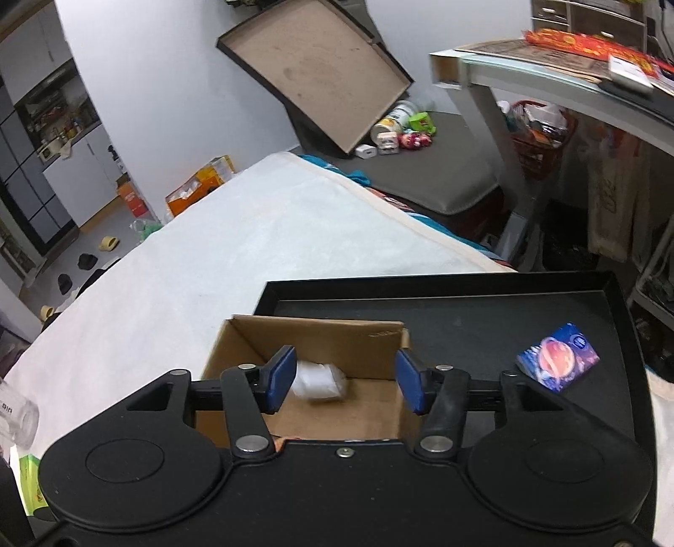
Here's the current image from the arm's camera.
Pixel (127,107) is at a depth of 0.98 metres.
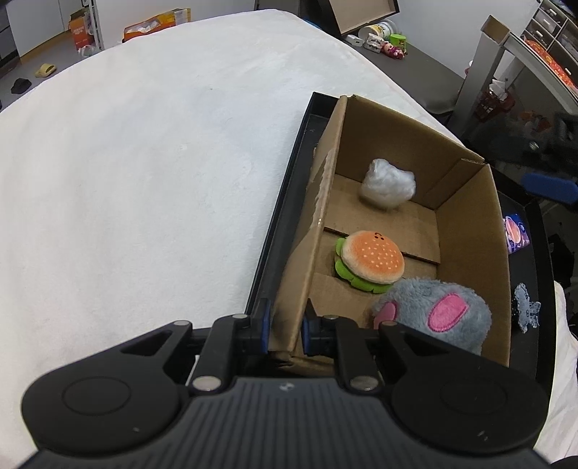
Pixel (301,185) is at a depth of 0.25 metres.
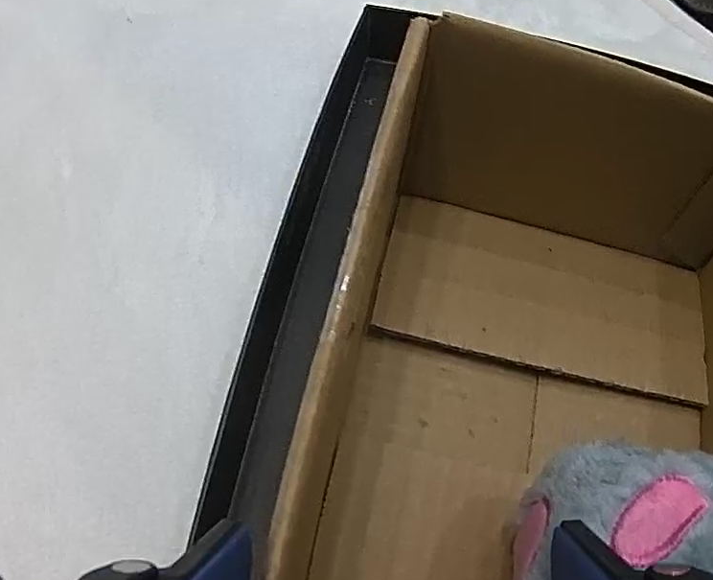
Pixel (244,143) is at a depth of 0.32 metres.
